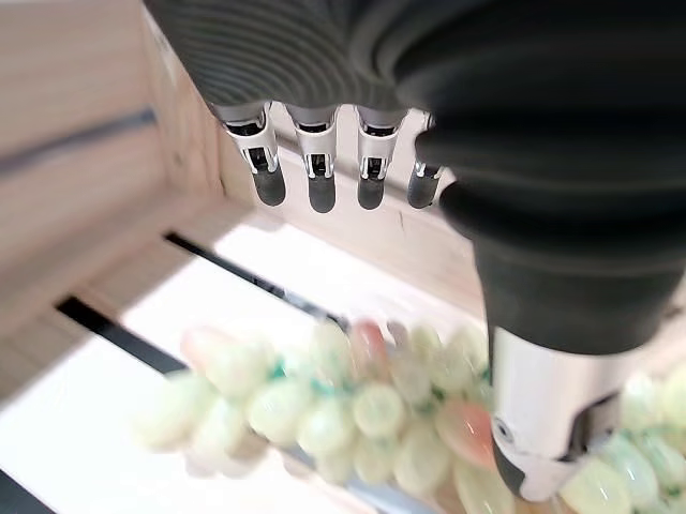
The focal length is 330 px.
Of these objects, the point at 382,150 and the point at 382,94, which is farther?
the point at 382,150

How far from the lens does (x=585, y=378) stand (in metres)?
0.069

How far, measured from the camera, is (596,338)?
0.064 m

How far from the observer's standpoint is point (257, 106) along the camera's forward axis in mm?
97

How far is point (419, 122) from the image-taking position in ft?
0.736

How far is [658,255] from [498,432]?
0.199 feet

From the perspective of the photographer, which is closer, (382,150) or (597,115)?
(597,115)

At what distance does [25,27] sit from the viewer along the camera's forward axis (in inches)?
4.99

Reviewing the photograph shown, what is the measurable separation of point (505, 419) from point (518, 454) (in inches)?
0.42

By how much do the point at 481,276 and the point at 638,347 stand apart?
0.105ft

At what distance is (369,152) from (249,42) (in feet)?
0.304

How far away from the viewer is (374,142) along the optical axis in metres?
0.146

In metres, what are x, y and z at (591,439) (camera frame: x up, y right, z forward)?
(-0.038, 0.056, 0.078)

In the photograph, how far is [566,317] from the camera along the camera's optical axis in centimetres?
6.3

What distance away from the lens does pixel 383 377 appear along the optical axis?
0.160 m

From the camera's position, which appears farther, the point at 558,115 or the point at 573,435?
the point at 573,435

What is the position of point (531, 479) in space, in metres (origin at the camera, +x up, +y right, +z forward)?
(-0.054, 0.048, 0.089)
